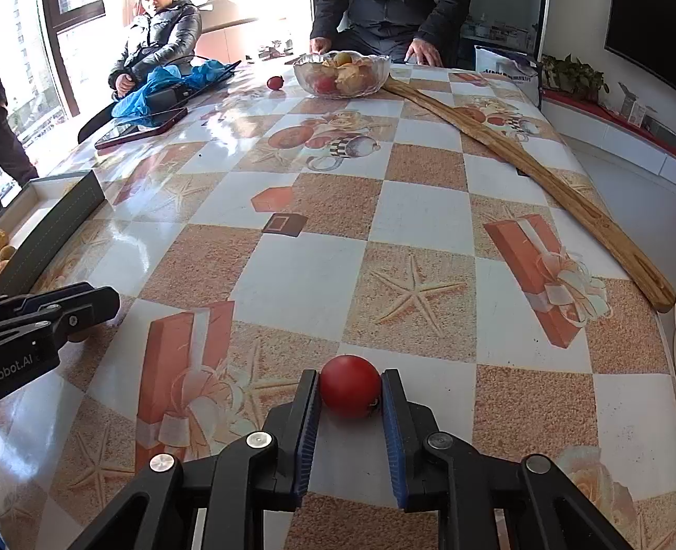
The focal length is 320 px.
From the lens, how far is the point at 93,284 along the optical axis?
0.177 metres

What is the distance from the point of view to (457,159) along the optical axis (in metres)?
0.242

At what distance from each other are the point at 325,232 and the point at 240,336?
0.078 meters

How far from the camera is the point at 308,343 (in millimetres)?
142

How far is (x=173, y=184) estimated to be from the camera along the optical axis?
9.77 inches

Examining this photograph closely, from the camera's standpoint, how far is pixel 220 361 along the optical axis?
0.450ft

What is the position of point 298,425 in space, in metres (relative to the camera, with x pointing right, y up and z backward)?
(-0.011, -0.041, -0.082)

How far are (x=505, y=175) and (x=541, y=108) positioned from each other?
1578 millimetres

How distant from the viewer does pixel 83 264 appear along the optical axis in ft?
0.632

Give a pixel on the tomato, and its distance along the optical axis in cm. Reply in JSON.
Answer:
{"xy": [349, 392], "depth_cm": 10.7}

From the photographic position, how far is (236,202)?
21.8cm

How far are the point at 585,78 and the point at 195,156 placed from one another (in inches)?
83.97

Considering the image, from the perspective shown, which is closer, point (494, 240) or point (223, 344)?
point (223, 344)

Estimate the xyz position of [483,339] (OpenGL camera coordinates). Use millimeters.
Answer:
(67, -29, -135)

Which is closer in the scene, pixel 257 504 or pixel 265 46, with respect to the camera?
pixel 257 504

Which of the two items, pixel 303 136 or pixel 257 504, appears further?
pixel 303 136

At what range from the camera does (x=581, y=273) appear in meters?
0.154

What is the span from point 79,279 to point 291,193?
17.3 cm
